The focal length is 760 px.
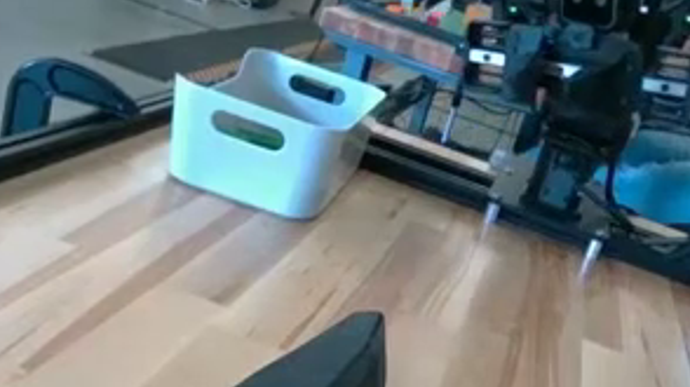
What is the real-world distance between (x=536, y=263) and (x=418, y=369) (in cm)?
24.7

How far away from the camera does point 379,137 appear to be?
0.837 m

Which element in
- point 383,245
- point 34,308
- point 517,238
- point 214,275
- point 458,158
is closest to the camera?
point 34,308

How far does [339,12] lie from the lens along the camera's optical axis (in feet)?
6.276

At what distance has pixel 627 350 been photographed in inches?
21.61

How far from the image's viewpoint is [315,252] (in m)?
0.578

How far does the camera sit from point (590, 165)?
0.723m

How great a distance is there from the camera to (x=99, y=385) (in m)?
0.386

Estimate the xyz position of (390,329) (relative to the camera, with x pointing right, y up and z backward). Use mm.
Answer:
(31, -89, -498)

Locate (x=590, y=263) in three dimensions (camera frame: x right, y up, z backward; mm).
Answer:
(235, -67, -702)

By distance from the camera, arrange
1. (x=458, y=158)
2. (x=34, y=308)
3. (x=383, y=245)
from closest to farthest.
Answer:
1. (x=34, y=308)
2. (x=383, y=245)
3. (x=458, y=158)

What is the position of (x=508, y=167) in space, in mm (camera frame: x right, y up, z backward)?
(183, 29, -836)

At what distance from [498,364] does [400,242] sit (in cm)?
17.4

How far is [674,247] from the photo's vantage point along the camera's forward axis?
727 millimetres

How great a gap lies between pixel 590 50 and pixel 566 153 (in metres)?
0.181

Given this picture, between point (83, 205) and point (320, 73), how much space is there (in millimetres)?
298

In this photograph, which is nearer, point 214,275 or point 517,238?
point 214,275

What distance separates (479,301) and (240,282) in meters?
0.178

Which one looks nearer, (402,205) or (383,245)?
(383,245)

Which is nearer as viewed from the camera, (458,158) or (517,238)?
(517,238)

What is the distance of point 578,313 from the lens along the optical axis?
0.592 m

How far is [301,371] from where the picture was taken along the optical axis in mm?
86

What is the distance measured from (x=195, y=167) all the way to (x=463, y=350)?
0.863 ft
